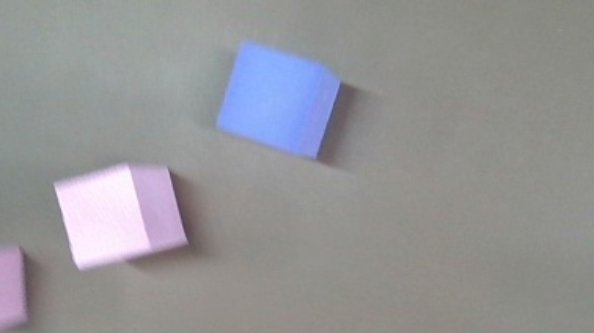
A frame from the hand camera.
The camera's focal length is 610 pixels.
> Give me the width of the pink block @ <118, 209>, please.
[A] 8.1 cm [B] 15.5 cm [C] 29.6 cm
A
